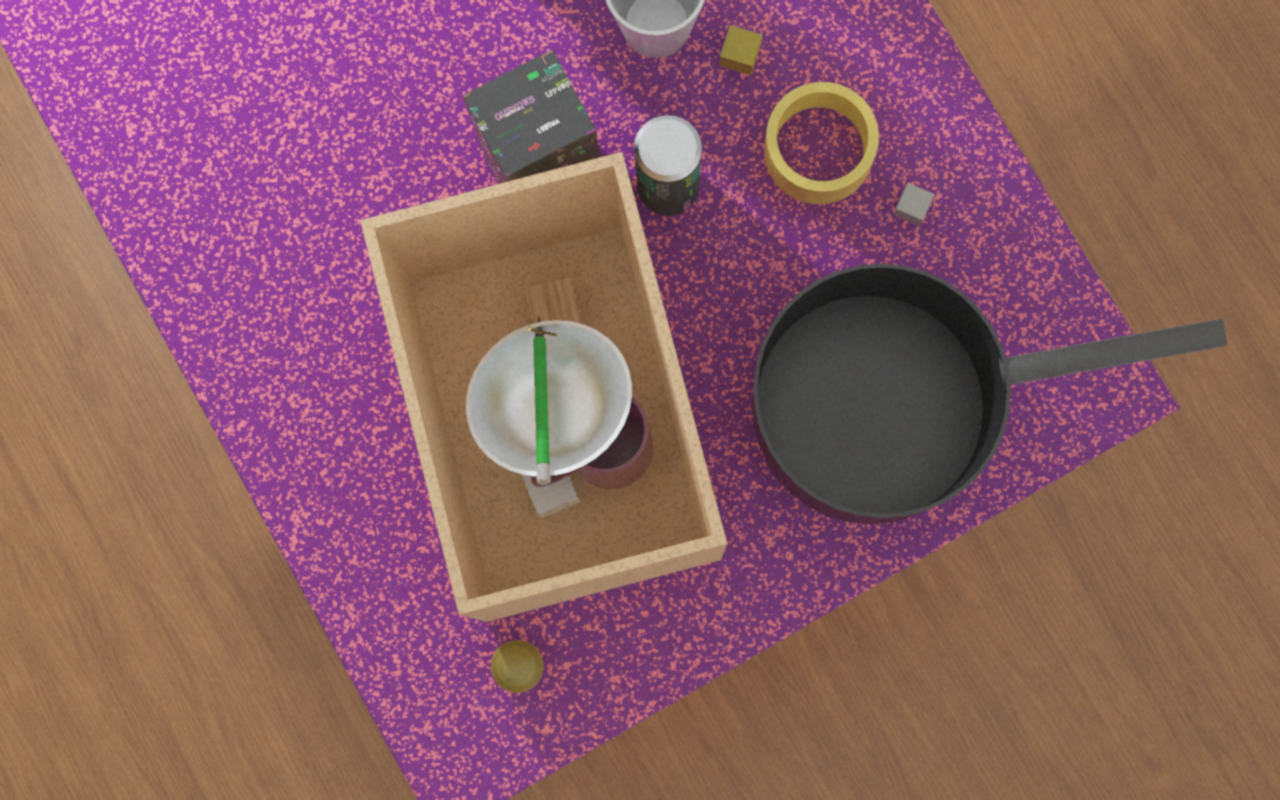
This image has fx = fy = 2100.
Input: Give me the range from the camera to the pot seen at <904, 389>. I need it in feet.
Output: 5.7
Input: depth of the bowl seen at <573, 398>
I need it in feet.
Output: 5.4
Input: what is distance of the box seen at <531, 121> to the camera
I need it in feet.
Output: 5.2
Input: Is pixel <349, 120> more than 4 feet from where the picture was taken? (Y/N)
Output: Y
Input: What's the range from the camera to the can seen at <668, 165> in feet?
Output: 5.4
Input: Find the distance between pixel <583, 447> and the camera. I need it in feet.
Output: 5.3
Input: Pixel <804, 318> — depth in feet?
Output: 5.8
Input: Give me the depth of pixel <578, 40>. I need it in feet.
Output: 5.9
